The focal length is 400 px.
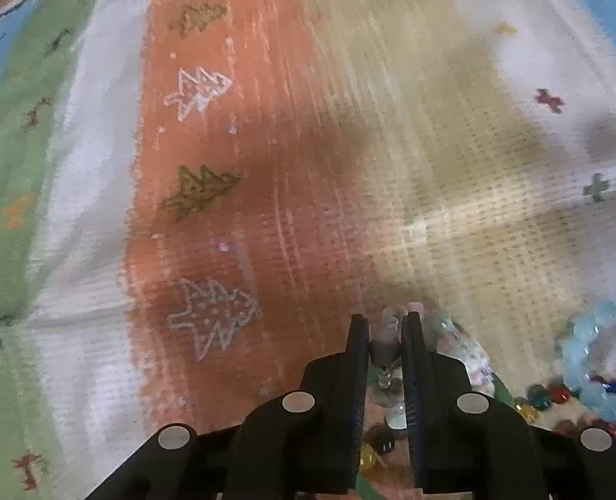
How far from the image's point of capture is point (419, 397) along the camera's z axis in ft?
0.267

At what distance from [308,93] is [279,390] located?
14.9 centimetres

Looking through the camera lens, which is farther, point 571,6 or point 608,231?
point 571,6

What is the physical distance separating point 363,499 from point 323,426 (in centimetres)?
8.2

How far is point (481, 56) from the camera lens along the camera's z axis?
7.67 inches

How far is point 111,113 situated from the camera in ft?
0.737

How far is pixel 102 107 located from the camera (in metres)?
0.228

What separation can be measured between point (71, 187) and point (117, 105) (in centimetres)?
5.9

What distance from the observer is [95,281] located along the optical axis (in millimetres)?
185

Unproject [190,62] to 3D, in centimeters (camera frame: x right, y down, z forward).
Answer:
(-7.9, -11.5, 22.6)

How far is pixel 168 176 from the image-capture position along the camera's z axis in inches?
7.97

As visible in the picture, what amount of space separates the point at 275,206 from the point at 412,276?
6.9cm

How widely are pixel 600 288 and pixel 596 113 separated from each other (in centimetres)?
10.2

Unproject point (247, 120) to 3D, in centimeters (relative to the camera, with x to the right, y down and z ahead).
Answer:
(-3.4, -6.8, 20.6)

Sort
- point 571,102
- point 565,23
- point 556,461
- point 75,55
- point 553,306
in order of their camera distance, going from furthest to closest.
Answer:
point 75,55 → point 565,23 → point 571,102 → point 553,306 → point 556,461

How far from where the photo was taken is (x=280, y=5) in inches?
9.14

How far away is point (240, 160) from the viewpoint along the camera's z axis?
0.198m

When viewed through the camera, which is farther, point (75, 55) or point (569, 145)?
point (75, 55)

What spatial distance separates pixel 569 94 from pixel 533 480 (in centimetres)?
21.0

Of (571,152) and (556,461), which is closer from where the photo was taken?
(556,461)

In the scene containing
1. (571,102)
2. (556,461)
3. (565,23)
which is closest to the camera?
(556,461)

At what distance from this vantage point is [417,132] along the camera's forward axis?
186mm

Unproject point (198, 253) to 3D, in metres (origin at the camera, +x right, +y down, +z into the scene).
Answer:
(-0.051, 0.002, 0.180)
